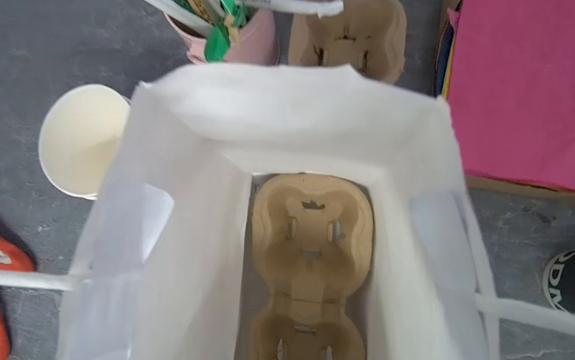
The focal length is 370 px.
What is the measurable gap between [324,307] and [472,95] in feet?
0.724

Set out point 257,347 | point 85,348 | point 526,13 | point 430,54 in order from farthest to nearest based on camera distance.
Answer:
point 430,54 > point 526,13 > point 257,347 > point 85,348

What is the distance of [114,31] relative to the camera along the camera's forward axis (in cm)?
43.9

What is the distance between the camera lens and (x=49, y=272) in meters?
0.397

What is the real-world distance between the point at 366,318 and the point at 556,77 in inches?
10.05

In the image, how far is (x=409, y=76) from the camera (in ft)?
1.342

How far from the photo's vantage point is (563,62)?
13.79 inches

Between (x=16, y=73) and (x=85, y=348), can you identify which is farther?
(x=16, y=73)

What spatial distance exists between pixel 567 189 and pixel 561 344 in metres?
0.135

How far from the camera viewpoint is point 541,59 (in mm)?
352

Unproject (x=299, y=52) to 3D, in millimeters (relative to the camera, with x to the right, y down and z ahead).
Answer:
(10, -115, 362)

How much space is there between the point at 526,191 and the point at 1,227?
56.3cm

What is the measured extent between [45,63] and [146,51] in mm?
137

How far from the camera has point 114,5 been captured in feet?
1.455

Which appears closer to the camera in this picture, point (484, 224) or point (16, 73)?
point (484, 224)

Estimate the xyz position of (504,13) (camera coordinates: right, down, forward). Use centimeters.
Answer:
(19.2, -13.9, 35.6)

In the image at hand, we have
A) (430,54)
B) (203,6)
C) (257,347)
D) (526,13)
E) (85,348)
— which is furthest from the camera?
(430,54)

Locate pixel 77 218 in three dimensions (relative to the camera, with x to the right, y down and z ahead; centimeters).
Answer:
(-24.8, 4.2, 40.5)

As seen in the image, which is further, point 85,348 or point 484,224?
point 484,224

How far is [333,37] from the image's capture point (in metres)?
0.394

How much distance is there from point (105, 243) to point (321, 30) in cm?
31.1

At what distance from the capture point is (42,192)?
16.25 inches

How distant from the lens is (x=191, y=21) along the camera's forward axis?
0.305m
